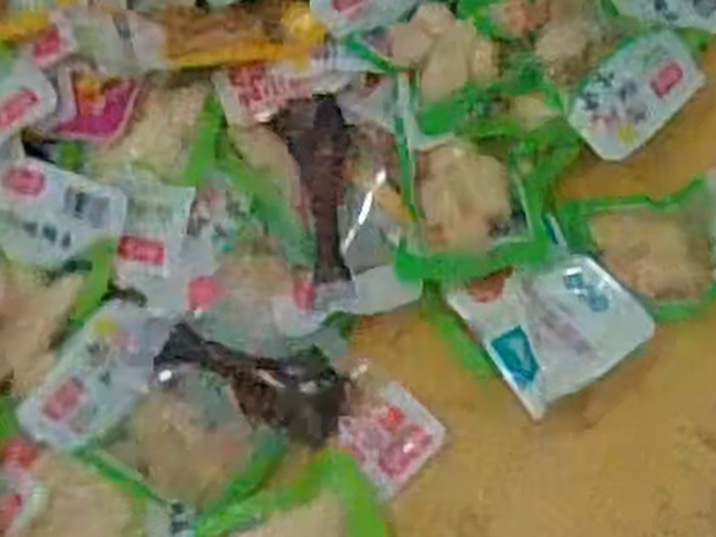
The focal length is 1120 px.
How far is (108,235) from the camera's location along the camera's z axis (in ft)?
2.017

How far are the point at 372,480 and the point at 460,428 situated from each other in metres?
0.051

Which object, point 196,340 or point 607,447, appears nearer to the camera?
point 607,447

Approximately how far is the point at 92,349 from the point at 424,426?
0.179 meters

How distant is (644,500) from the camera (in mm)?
537

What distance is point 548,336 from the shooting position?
1.840 feet

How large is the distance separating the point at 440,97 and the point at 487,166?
4.4 centimetres

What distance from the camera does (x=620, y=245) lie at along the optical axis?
22.62 inches

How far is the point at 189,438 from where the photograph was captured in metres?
0.593

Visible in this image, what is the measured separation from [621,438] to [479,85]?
0.196m

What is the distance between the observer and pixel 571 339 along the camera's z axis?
55.8 cm

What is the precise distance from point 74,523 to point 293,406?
0.124 meters

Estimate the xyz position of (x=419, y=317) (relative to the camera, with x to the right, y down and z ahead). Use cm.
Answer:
(3.3, 2.5, 58.6)

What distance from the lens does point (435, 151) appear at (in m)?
0.577

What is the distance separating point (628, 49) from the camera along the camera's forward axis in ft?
1.910

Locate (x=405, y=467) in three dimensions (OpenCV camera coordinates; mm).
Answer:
(25, 100, 568)

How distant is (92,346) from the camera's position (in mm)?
614

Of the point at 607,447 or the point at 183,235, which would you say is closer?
the point at 607,447

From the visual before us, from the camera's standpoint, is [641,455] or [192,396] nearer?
[641,455]

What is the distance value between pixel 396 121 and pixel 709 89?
0.597 feet

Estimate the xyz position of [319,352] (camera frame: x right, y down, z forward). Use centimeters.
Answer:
(-1.9, 4.3, 59.1)
